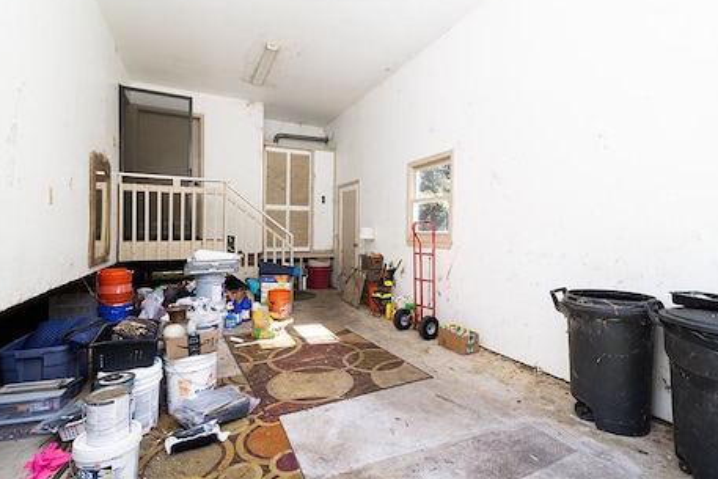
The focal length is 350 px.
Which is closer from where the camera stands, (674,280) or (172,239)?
(674,280)

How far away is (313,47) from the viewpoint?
4519 millimetres

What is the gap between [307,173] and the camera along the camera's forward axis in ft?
23.7

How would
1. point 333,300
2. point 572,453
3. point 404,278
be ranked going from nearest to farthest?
point 572,453 → point 404,278 → point 333,300

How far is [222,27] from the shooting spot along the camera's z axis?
4.14m

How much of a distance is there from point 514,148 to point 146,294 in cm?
441

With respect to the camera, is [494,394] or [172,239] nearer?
[494,394]

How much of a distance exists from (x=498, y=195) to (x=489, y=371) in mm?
1617

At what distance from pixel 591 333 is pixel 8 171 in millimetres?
3400

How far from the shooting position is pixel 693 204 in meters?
1.95

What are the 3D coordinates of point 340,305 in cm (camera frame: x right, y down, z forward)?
(-27, 105, 554)

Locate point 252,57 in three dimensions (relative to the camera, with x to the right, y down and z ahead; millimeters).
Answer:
(-1441, -2511, 4824)

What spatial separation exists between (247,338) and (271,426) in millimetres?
1846

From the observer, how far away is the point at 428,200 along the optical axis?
441 centimetres

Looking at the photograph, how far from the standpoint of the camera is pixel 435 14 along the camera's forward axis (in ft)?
12.1

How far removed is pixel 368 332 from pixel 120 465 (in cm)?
278

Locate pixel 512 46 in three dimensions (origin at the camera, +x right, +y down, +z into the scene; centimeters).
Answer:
(145, -180, 313)

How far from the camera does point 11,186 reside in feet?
6.60

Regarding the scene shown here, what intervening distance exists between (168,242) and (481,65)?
181 inches

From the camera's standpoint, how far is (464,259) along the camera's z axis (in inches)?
146

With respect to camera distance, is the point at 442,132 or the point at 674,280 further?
the point at 442,132

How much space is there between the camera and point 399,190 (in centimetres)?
495

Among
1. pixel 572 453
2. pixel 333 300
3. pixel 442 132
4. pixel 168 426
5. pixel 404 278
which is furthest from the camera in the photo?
pixel 333 300
